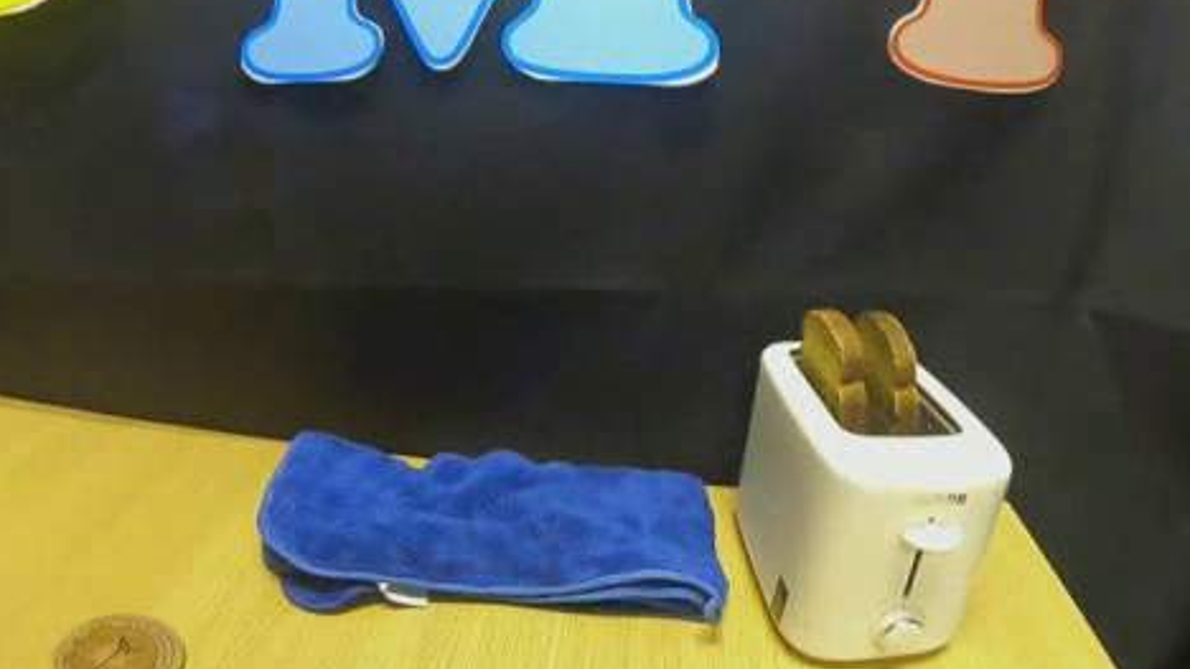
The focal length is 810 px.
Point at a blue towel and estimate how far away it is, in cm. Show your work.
Position in the image: (492, 525)
Edge pixels: (260, 521), (712, 533)
Apparent size = sqrt((712 - 260)^2 + (533 - 521)^2) = 452 px
Physical size ≈ 32.9 cm
Distance = focal length * physical size / apparent size = 810 * 32.9 / 452 = 59.0 cm
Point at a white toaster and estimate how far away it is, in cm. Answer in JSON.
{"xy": [865, 507], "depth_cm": 42.9}
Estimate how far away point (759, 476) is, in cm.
58.4
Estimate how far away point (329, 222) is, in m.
0.611
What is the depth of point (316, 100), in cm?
56.8
